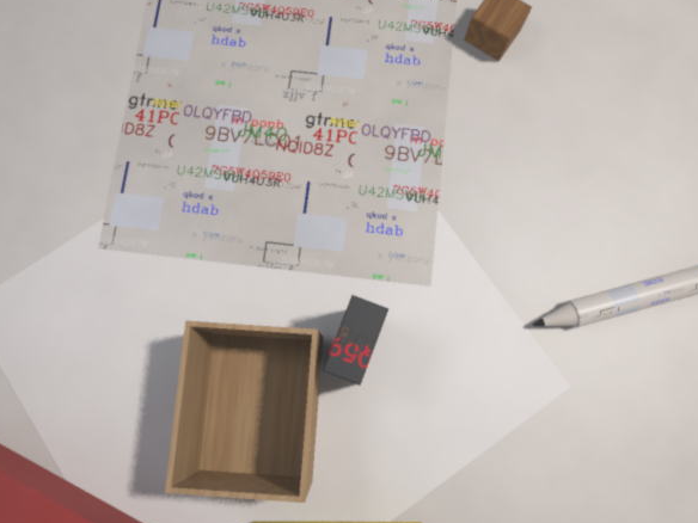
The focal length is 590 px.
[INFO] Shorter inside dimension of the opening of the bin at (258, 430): 6.3 centimetres
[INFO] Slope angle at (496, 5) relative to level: 0°
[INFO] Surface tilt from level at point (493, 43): 90°
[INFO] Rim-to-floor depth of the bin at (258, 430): 5.6 centimetres
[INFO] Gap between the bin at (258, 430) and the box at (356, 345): 0.4 centimetres
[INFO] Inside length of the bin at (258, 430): 7.9 centimetres
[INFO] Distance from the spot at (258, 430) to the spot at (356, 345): 9.7 centimetres
